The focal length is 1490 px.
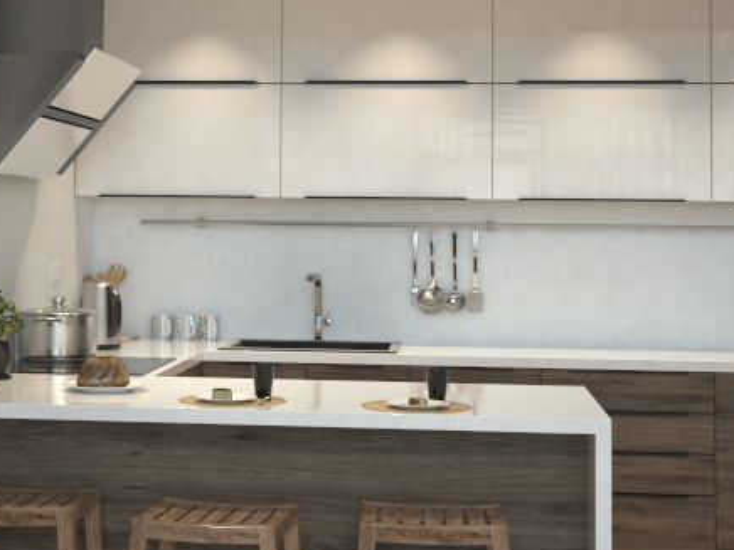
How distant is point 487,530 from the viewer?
151 inches

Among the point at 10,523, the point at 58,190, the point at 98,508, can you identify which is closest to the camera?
the point at 10,523

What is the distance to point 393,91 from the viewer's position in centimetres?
607

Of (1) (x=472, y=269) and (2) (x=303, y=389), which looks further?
(1) (x=472, y=269)

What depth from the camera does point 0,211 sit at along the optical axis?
5.14 m

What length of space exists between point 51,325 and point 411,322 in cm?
178

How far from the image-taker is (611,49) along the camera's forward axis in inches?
237

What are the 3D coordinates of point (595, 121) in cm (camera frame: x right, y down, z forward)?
(91, -62, 603)

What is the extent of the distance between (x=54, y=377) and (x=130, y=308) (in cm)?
172

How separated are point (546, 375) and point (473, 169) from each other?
2.90ft

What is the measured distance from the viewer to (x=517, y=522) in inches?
167

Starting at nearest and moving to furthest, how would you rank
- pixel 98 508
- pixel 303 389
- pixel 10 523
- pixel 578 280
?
pixel 10 523
pixel 98 508
pixel 303 389
pixel 578 280

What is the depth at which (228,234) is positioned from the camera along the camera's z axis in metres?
6.44

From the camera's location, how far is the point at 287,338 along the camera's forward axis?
645 centimetres

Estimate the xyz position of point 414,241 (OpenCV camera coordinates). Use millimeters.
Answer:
(201, -145, 6354)

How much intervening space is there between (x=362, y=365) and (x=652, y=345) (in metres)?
1.31

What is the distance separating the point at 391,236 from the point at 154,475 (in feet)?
7.71

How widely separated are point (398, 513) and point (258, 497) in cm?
47

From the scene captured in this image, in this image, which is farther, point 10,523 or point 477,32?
point 477,32

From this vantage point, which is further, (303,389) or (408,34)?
(408,34)

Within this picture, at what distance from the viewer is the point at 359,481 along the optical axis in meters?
4.25

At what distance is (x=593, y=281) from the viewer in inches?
251

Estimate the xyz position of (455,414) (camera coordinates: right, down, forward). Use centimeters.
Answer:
(23, 37, 402)
